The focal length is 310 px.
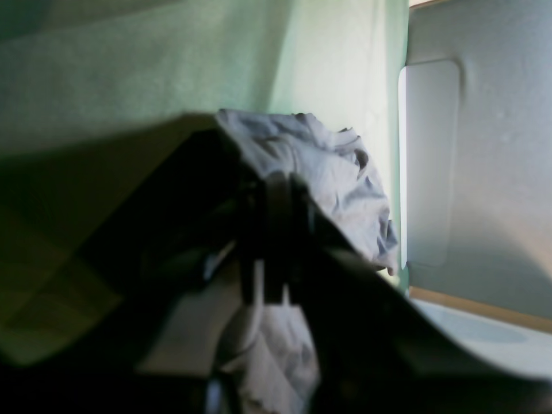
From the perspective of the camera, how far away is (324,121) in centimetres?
40.2

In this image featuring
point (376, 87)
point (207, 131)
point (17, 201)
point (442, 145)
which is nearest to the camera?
point (17, 201)

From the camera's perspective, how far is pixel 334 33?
0.40 m

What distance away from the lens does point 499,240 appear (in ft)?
2.52

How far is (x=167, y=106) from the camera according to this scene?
0.21 metres

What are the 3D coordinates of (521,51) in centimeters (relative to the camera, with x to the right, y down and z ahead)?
(43.5, -27.6, 56.1)

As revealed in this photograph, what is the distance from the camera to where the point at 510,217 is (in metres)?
0.73

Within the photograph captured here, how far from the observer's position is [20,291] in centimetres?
15.3

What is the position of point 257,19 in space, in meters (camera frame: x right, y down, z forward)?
(-0.017, -0.169, 0.282)

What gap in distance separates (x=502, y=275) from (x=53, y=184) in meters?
0.98

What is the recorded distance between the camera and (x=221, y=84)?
25.3cm

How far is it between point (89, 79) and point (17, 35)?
3.5cm

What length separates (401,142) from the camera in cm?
71.8

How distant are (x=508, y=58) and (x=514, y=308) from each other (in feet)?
2.13

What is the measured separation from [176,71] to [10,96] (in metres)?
0.10

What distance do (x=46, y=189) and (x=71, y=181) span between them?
13 mm

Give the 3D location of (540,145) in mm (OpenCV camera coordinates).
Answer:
(518, -121, 620)

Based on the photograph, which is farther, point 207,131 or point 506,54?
point 506,54

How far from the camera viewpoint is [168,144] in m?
0.22

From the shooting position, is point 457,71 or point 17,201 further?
point 457,71

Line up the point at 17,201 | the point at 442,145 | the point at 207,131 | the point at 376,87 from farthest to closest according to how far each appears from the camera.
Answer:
1. the point at 442,145
2. the point at 376,87
3. the point at 207,131
4. the point at 17,201

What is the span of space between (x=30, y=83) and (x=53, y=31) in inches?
1.19

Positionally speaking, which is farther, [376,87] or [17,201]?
[376,87]
